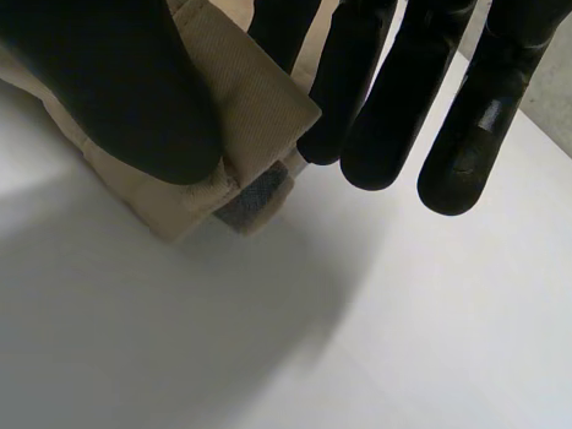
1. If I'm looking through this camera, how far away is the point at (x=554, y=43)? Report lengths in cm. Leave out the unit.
55.7
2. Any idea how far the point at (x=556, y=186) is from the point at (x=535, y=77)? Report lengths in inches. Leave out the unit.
6.9
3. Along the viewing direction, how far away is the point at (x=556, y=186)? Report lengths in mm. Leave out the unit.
483
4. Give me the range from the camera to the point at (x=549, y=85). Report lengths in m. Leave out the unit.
0.577
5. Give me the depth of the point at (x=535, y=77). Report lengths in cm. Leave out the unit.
58.1
